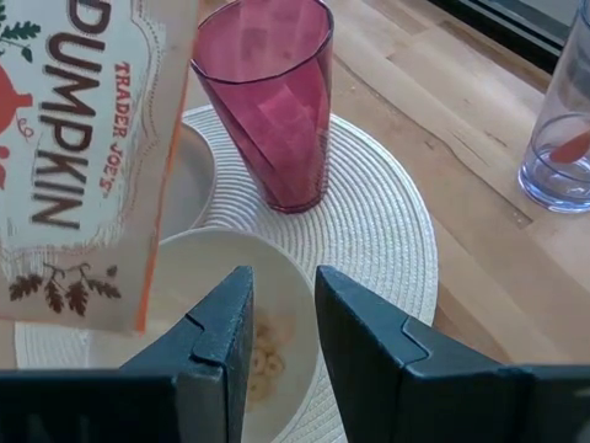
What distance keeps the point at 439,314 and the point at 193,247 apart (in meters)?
0.182

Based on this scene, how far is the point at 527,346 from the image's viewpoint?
27.7 cm

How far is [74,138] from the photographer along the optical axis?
0.129 metres

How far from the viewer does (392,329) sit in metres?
0.073

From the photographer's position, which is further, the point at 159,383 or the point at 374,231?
the point at 374,231

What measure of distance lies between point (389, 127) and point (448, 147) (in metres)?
0.057

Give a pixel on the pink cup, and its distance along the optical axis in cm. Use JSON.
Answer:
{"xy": [275, 103], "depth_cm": 23.9}

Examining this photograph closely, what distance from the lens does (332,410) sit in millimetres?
267

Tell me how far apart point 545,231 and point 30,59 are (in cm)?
34.3

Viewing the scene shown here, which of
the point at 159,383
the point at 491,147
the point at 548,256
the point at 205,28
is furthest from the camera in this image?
the point at 491,147

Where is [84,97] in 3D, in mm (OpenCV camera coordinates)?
(-70, -41, 126)

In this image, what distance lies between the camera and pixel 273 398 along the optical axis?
0.839ft

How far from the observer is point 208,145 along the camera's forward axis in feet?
1.318

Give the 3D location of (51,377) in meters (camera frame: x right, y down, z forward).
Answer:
(-0.021, 0.013, 0.032)

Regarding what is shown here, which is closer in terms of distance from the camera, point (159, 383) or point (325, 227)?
point (159, 383)

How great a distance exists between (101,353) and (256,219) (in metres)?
0.170

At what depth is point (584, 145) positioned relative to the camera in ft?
0.880

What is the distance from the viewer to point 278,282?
0.898ft

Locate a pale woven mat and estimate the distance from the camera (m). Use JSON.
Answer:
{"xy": [380, 234], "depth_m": 0.333}

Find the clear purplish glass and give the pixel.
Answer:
(589,117)
